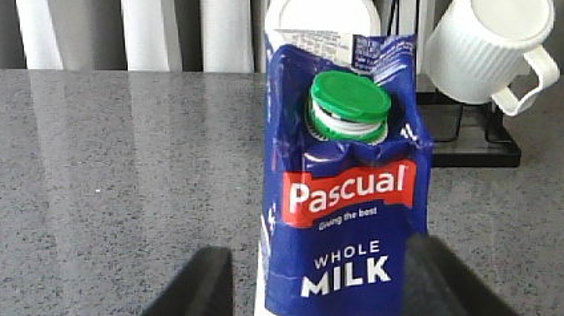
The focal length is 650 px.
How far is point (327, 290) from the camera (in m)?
0.241
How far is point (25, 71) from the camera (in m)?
0.702
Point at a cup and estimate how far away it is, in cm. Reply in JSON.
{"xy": [495, 27], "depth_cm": 48.8}
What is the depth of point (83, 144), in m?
0.571
